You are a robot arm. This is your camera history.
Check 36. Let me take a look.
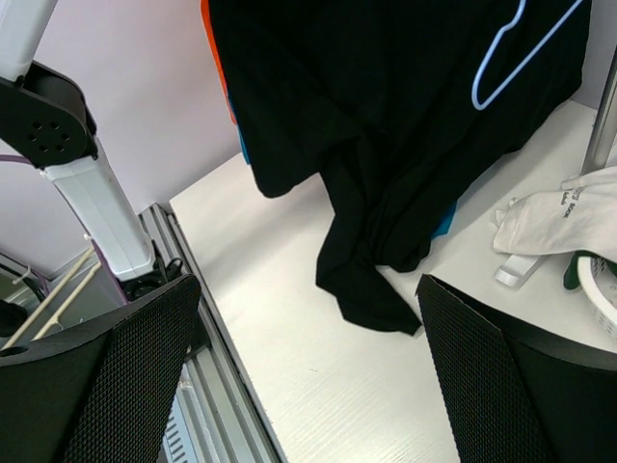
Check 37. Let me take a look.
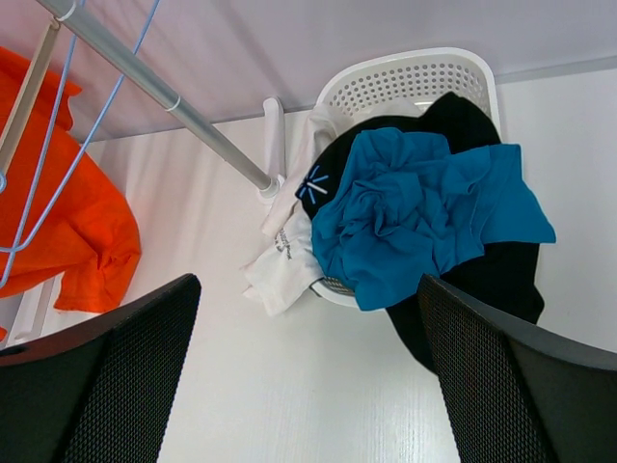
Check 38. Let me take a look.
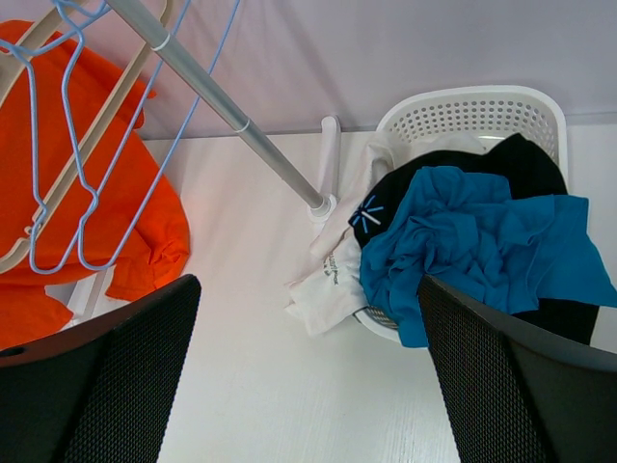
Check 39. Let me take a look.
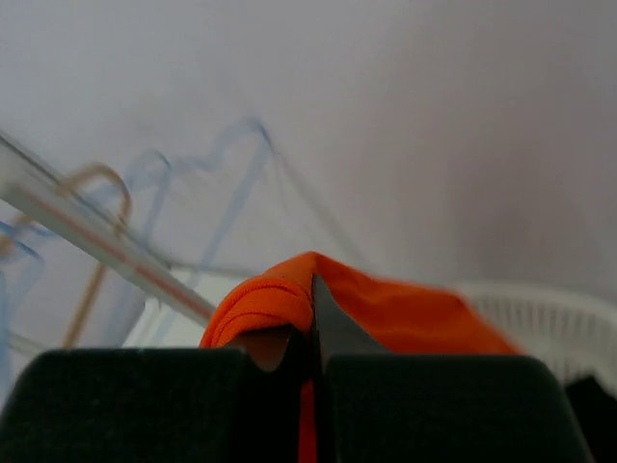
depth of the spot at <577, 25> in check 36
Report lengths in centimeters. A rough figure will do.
45

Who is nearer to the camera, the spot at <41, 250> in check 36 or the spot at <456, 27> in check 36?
spot at <456, 27> in check 36

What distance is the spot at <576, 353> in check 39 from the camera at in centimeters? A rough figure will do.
41

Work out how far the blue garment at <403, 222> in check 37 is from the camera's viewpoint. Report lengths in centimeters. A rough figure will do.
43

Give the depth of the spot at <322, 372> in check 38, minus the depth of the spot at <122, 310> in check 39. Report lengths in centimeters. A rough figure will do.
-34

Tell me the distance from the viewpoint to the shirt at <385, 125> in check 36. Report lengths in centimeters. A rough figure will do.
51

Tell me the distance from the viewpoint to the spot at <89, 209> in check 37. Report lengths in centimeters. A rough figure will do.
70

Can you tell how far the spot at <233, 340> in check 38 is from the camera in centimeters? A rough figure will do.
62

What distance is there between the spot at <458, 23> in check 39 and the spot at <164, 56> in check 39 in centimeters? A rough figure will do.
27

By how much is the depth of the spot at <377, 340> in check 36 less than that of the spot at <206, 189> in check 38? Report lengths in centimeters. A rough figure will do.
27

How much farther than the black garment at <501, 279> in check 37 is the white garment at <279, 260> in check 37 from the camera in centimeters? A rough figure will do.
11

